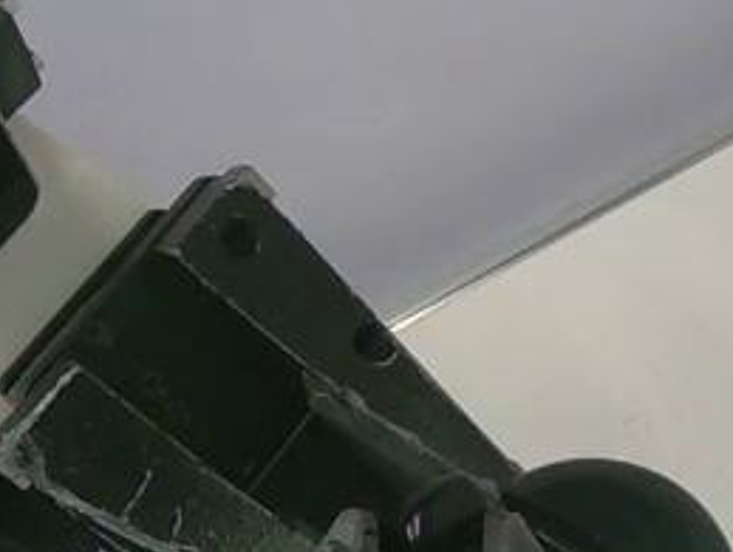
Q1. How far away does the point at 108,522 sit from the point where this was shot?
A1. 19.8 cm

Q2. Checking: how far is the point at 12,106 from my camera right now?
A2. 21.4 cm

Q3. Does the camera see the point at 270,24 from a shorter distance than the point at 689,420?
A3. nope

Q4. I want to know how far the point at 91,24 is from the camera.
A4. 64.9 cm

